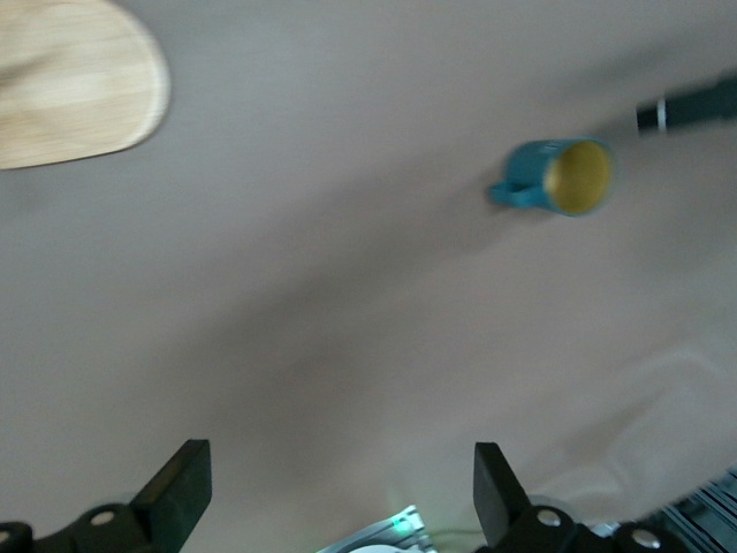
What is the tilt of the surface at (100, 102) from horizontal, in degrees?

1°.

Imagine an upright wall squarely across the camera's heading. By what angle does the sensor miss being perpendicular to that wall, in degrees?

20°.

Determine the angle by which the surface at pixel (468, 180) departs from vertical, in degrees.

90°.

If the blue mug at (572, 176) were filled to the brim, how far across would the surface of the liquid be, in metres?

0.071 m.

